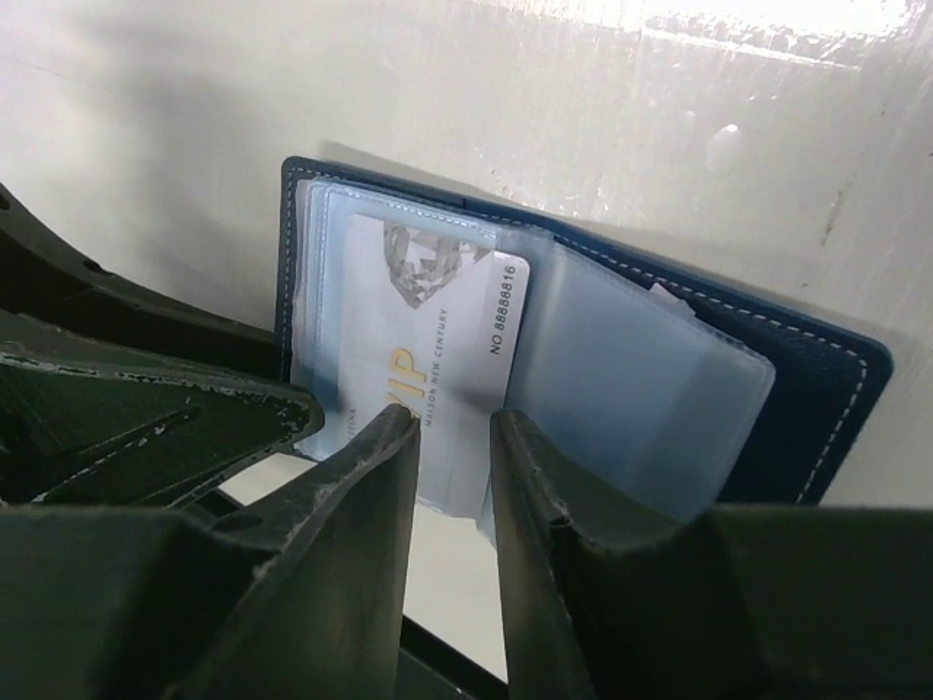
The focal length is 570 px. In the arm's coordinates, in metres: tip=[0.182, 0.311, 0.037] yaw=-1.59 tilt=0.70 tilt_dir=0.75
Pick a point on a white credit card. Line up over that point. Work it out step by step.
White credit card: at (438, 328)
Spot straight below the gripper: (479, 395)
Error right in the image ~ -0.013 m
Error up in the image ~ 0.018 m
Image right, in the arm's axes = (cos(yaw), sin(yaw)) = (cos(-1.59), sin(-1.59)) = (-0.019, -1.000)
Image up, in the arm's axes = (-sin(yaw), cos(yaw)) = (1.000, -0.019)
Move = error right * image right + error up * image up = -0.013 * (-0.019, -1.000) + 0.018 * (1.000, -0.019) = (0.018, 0.013) m
Target = tip + move = (0.182, 0.311) + (0.018, 0.013) = (0.200, 0.324) m
Length of the move = sqrt(0.018**2 + 0.013**2) = 0.022 m
Lined up to begin with (within 0.02 m)? 0.022 >= 0.02, so no
